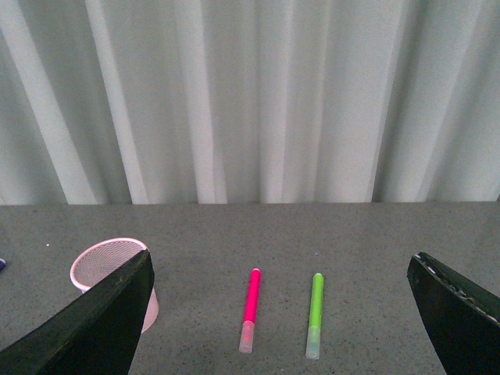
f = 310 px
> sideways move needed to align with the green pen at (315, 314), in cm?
Right by 7.8 cm
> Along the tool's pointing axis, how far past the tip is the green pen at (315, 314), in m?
0.197 m
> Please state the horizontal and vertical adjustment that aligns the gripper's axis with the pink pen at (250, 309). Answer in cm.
Left by 0.8 cm / down by 27.7 cm
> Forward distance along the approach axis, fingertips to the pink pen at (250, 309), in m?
0.206 m
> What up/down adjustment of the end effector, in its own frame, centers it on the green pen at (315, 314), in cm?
Down by 27.6 cm
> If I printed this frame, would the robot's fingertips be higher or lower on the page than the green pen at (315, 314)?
Higher
